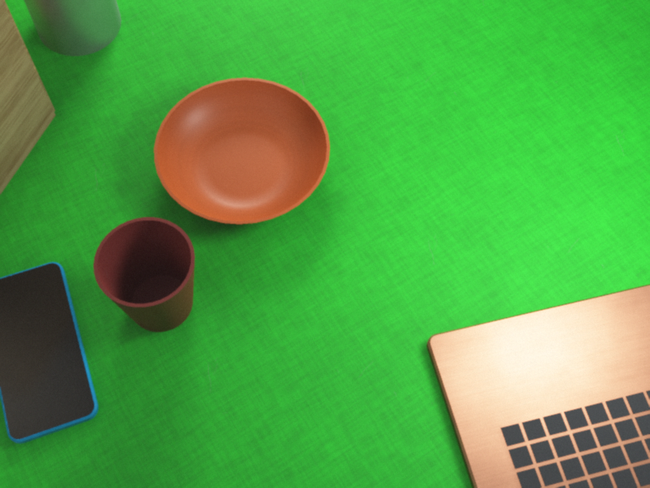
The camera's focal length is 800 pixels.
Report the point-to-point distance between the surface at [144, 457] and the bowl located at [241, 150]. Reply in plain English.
They're about 31.2 cm apart.
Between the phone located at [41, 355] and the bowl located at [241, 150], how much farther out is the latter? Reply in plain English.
10.8 cm, approximately.
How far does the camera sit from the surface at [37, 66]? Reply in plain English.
That's 85.7 cm.
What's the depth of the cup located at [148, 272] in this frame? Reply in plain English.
It's roughly 73.2 cm from the lens.
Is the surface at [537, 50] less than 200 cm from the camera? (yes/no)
yes
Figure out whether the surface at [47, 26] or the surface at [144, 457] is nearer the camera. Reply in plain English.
Should be the surface at [144, 457].
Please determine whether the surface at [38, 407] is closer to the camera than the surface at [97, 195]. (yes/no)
yes
